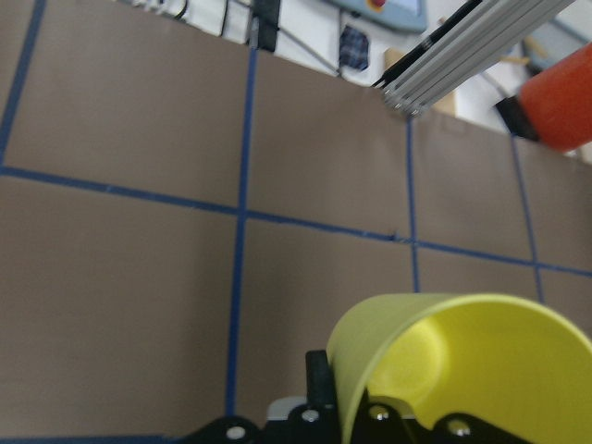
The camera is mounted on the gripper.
**Question:** Find the distance between the surface at [175, 328] and the surface at [42, 139]. Answer in cm.
**Answer:** around 22.9 centimetres

**Question:** Give an estimate of the distance between the surface at [565, 133] and the surface at [445, 215]. Answer in cm.
**Answer:** around 42.9 centimetres

**Question:** dist the surface at [111, 78] to the surface at [172, 204]? Answer in cm.
**Answer:** around 15.6 centimetres

**Question:** What's the depth of the surface at [445, 215] in this frame? Answer in cm.
**Answer:** around 63.1 centimetres

**Question:** Tell me how far into the scene the surface at [42, 139] sits, measured from the camera. Answer in cm.
**Answer:** around 42.2 centimetres

**Question:** Can you tell how far the surface at [172, 204] is from the camera? Answer in cm.
**Answer:** around 46.0 centimetres

**Question:** The surface at [175, 328] is how far from the camera? Answer in cm.
**Answer:** around 42.8 centimetres

